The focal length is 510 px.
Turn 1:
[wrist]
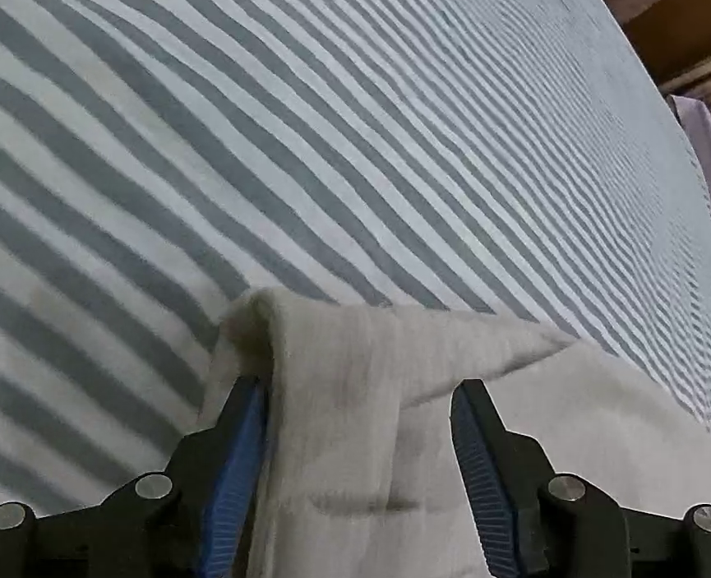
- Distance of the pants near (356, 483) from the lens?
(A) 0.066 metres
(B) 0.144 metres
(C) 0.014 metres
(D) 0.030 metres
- B
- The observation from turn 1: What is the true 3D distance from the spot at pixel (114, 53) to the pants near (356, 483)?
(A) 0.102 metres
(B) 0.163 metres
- B
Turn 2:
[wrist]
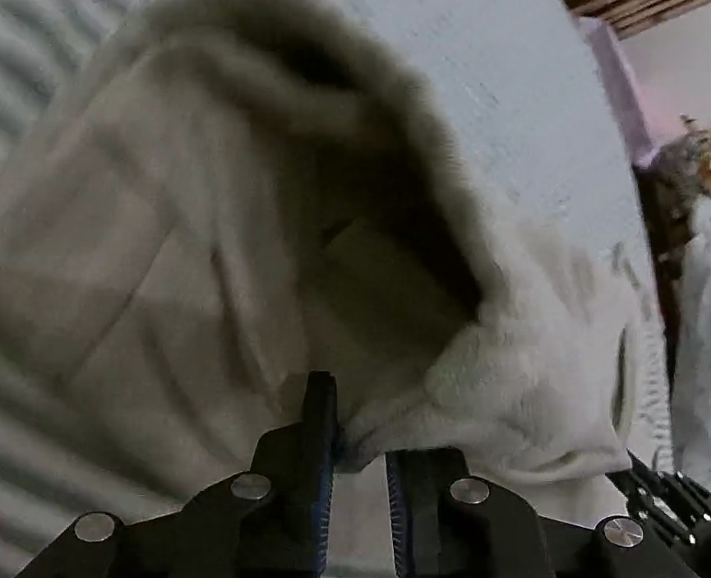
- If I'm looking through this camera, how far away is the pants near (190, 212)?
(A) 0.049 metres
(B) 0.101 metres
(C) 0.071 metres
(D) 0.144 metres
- D
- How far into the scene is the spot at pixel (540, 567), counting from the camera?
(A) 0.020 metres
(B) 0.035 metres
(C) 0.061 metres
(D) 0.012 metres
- C
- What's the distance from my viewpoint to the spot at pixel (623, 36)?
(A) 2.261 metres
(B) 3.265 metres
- B
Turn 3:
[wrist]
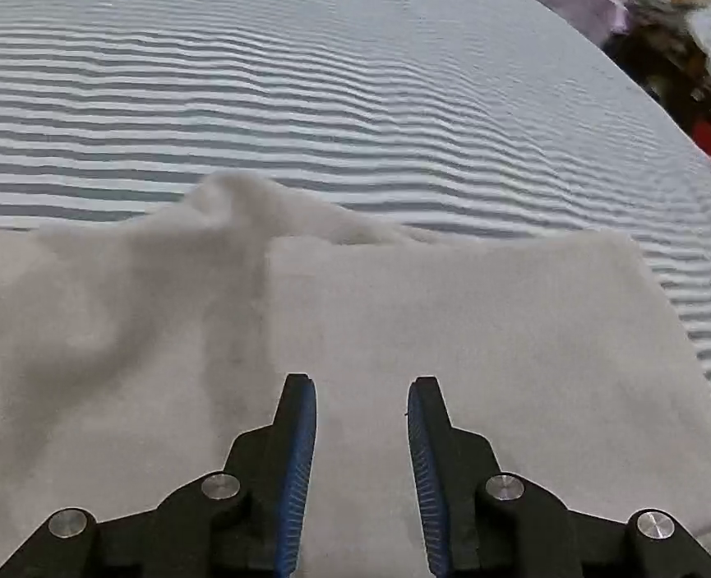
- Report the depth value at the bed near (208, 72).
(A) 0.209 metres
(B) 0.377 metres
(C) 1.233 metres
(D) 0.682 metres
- B
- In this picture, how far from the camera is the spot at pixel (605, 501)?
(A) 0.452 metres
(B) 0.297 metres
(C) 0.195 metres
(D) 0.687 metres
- C
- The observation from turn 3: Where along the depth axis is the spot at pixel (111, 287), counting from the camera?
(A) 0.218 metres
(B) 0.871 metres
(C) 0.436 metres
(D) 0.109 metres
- A
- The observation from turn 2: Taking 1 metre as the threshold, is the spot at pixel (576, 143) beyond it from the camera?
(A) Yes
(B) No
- B
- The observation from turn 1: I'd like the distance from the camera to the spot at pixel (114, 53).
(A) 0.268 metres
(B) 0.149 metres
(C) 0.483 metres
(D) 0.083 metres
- B
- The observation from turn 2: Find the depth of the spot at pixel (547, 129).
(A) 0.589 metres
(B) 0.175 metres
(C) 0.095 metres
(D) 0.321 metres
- A
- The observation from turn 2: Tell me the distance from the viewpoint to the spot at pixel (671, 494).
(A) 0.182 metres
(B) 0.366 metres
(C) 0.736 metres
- B
